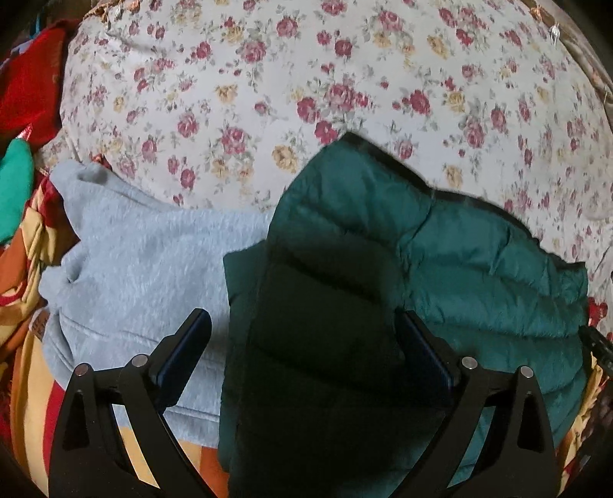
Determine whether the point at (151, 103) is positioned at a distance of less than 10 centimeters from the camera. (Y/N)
N.
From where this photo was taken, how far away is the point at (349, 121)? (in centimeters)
Its depth is about 19.4 centimeters.
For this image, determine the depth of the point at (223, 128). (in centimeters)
Maybe 20.7 centimeters.
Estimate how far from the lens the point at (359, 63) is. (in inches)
Around 6.7 inches.
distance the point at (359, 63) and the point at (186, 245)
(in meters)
I get 0.235 meters.
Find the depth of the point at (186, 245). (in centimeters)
Close to 18.4 centimeters.
